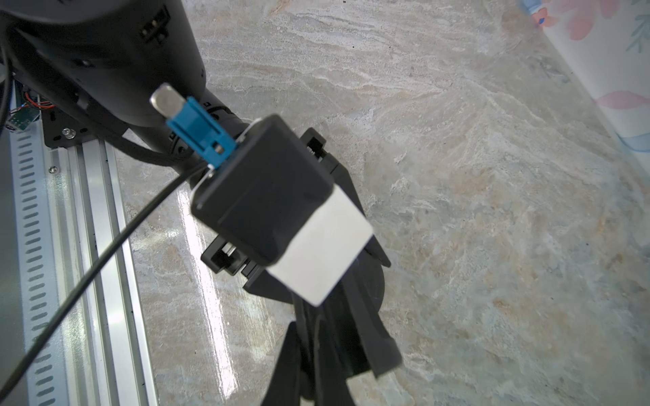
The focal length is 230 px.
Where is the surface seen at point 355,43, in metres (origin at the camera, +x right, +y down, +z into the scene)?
(0.074, -0.248, 0.379)

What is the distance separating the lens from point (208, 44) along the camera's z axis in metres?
0.369

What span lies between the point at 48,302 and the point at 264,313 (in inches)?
10.32

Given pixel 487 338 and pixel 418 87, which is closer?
pixel 487 338

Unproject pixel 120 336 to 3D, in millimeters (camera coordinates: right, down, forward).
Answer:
(-227, 148, 271)

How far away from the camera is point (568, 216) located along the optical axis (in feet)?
1.067

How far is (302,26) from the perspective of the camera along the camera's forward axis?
383 millimetres

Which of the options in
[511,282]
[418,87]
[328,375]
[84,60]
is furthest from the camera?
[418,87]

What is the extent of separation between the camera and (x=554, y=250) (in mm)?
313

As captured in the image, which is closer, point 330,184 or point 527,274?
point 330,184

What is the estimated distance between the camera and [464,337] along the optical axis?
28.4 cm

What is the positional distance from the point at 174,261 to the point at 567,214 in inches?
21.53

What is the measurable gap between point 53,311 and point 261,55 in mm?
425

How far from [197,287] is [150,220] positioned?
0.106 m

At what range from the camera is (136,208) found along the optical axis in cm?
30.5

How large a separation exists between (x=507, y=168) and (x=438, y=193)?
0.117 m

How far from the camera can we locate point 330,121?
345 mm

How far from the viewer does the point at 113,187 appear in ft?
1.021

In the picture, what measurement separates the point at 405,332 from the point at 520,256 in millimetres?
189

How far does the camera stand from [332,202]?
2.82 inches

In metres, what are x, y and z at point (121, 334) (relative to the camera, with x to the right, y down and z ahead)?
(-0.226, 0.147, 0.271)

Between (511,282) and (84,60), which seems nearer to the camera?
(84,60)

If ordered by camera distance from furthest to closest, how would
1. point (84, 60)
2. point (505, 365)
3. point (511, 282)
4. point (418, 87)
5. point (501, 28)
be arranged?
point (501, 28) > point (418, 87) > point (511, 282) > point (505, 365) > point (84, 60)
